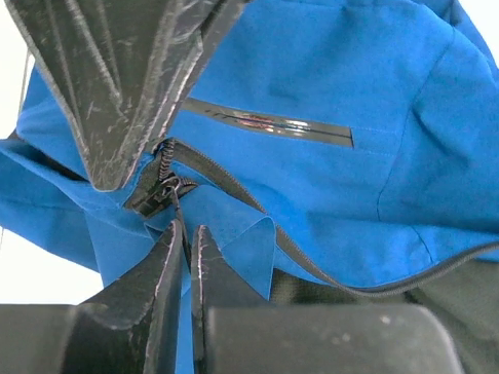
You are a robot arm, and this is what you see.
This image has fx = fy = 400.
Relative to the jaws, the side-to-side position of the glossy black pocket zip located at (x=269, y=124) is 6 centimeters to the right.
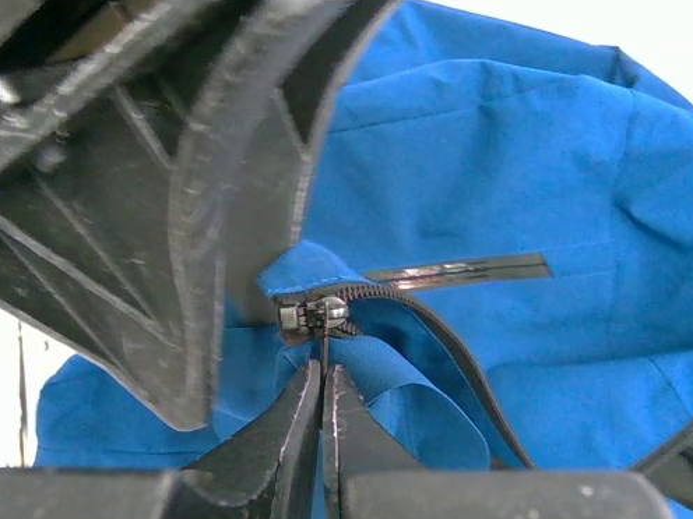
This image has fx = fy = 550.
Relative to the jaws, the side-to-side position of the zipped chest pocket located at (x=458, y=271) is 7 centimeters to the right.
